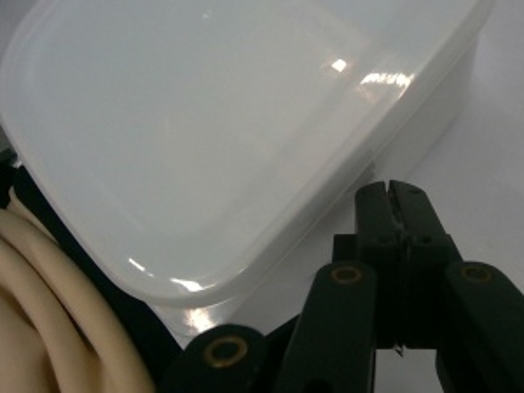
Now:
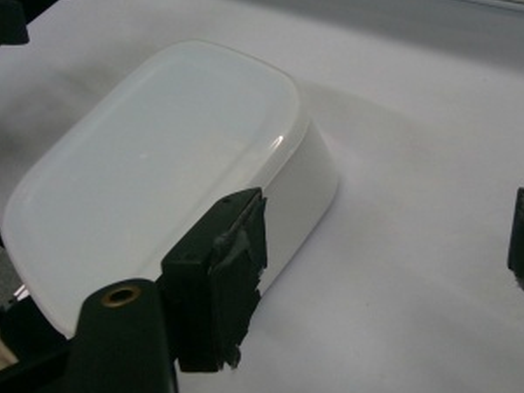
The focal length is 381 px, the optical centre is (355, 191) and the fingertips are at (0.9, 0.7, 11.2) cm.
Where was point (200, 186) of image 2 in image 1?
[300, 100]
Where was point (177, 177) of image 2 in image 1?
[260, 69]
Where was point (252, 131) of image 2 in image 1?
[384, 21]
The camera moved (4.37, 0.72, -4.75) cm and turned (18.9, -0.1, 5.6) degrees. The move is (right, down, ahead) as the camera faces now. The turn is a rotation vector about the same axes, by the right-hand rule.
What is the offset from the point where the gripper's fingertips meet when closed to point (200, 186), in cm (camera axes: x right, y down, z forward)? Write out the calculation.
In image 1: (300, 100)
Lens distortion: small
Without the rotation = (300, 100) rotated by (-18.9, 0.1, -5.6) degrees = (299, 233)
Disparity in x = 299 - 200 = 99 px
Pixels from centre = 299 - 355 = -56 px
Depth = (focal length · move right - pixels from centre · move ahead) / disparity = (381 · 4.37 - (-56) · (-4.75)) / 99 = (1664.97 - 266) / 99 = 1398.97 / 99 = 14.1 cm
Right of the camera = (x - centre x) · depth / focal length = (200 - 355) · 14.1 / 381 = -5.7 cm
Down from the camera = (y - centre y) · depth / focal length = (186 - 191) · 14.1 / 381 = -0.2 cm
From the fingertips = (right, down, depth) - fingertips = (-5.7, -0.2, 14.1) - (0.9, 0.7, 11.2) = (-6.6, -0.9, 2.9) cm
Between the fingers? no
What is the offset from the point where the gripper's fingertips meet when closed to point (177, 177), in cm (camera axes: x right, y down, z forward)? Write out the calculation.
In image 1: (260, 69)
Lens distortion: small
Without the rotation = (260, 69) rotated by (-18.9, 0.1, -5.6) degrees = (260, 208)
Disparity in x = 260 - 177 = 83 px
Pixels from centre = 260 - 355 = -95 px
Depth = (focal length · move right - pixels from centre · move ahead) / disparity = (381 · 4.37 - (-95) · (-4.75)) / 83 = (1664.97 - 451.25) / 83 = 1213.72 / 83 = 14.6 cm
Right of the camera = (x - centre x) · depth / focal length = (177 - 355) · 14.6 / 381 = -6.8 cm
Down from the camera = (y - centre y) · depth / focal length = (177 - 191) · 14.6 / 381 = -0.5 cm
From the fingertips = (right, down, depth) - fingertips = (-6.8, -0.5, 14.6) - (0.9, 0.7, 11.2) = (-7.7, -1.2, 3.4) cm
Between the fingers? no
